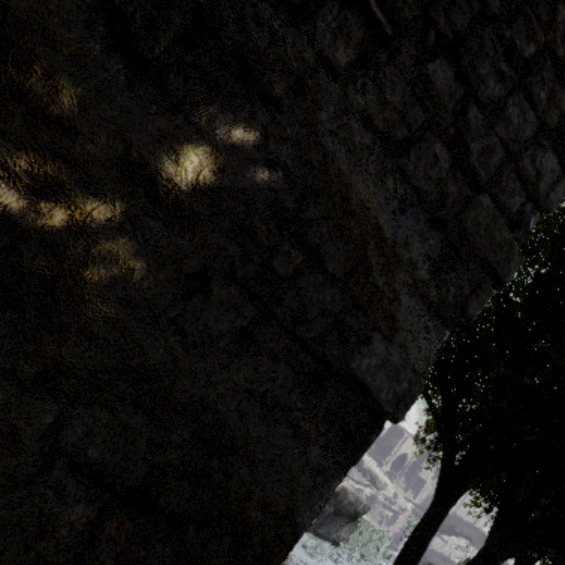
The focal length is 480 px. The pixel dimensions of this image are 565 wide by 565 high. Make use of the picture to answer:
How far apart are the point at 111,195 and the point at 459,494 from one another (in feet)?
27.5

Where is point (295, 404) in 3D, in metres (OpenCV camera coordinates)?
(0.09, 0.75, 3.00)

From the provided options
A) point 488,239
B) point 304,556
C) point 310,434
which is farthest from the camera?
point 304,556

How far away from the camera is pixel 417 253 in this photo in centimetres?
320

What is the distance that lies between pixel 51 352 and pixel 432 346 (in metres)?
2.41

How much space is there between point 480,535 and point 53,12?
70.3 m

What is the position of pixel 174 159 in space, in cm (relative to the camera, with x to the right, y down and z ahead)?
(-54, -62, 243)

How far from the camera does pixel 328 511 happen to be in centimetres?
2818

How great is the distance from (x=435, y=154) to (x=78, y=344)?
7.98 feet

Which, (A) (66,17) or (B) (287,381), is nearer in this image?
(A) (66,17)

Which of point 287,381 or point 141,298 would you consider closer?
point 141,298

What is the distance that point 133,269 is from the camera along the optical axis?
2.45 metres

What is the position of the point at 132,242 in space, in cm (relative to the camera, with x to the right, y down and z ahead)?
(-73, -20, 243)

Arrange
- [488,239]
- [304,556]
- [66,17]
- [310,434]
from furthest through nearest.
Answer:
[304,556] → [488,239] → [310,434] → [66,17]

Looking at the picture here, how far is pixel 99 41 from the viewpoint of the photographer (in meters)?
2.21

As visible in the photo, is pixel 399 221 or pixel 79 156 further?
pixel 399 221

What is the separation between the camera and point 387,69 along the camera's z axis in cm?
285

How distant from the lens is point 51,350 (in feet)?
7.77

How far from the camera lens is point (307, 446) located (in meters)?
3.10

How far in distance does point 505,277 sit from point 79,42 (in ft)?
10.3

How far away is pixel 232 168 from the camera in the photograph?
2.56 meters

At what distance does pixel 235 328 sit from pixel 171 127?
3.67 feet

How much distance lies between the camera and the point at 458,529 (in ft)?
199
